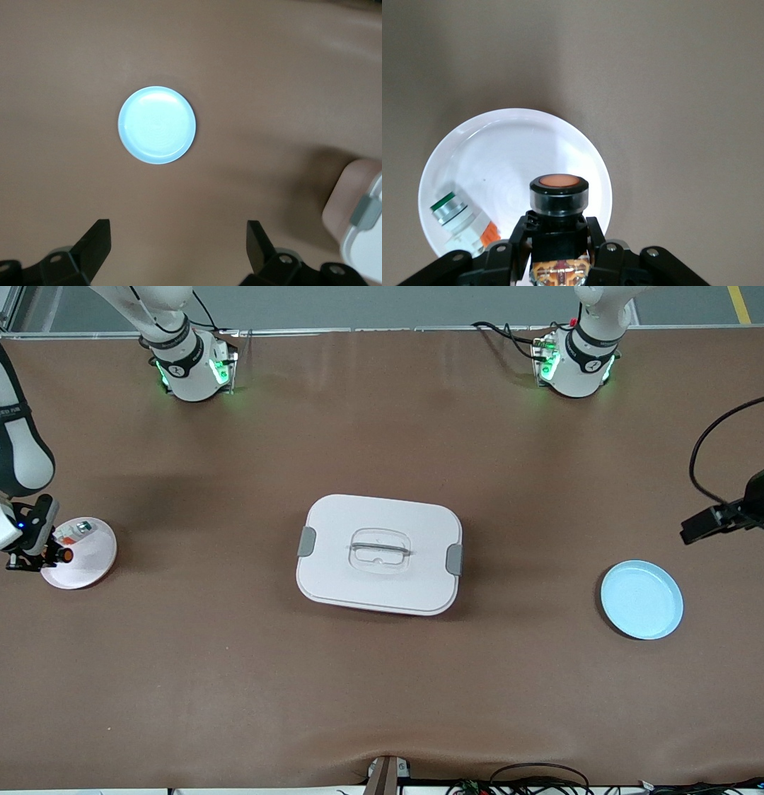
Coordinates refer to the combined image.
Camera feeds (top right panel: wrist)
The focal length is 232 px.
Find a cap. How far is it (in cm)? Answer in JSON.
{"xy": [558, 181], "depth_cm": 14.3}
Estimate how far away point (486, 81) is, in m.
0.23
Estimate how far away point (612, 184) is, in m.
0.25
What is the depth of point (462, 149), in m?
0.22
